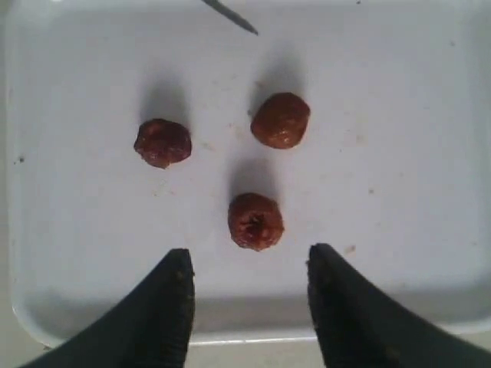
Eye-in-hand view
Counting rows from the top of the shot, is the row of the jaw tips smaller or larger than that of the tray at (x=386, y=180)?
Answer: Larger
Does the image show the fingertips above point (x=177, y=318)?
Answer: Yes
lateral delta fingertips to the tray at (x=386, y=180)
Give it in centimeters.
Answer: Right: 7.5 centimeters
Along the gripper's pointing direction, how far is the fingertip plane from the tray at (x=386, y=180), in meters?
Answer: 0.086 meters
